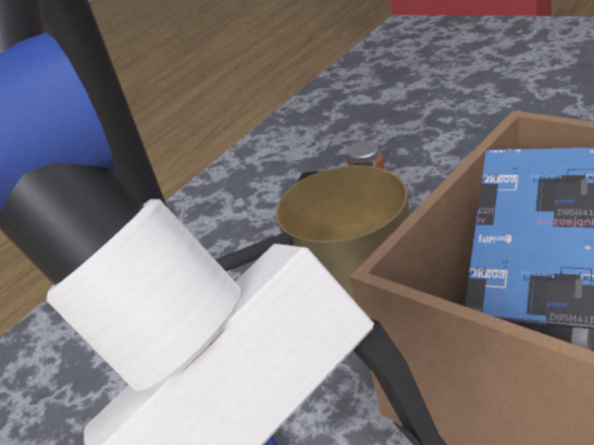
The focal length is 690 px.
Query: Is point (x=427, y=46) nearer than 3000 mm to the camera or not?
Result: Yes
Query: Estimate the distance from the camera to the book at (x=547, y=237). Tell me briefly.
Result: The camera depth at the book at (x=547, y=237) is 739 mm.
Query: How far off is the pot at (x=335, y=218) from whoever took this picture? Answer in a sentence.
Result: The camera sees the pot at (x=335, y=218) at a depth of 1169 mm.
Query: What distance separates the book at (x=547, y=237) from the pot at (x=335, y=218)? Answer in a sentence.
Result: The book at (x=547, y=237) and the pot at (x=335, y=218) sit about 475 mm from each other.
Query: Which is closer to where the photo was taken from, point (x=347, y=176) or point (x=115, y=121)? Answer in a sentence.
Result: The nearer to the camera, of point (x=347, y=176) and point (x=115, y=121), is point (x=115, y=121).
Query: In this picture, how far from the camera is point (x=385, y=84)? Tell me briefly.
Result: Point (x=385, y=84) is at a depth of 1606 mm.
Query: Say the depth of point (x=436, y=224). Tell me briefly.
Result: The camera sees point (x=436, y=224) at a depth of 819 mm.
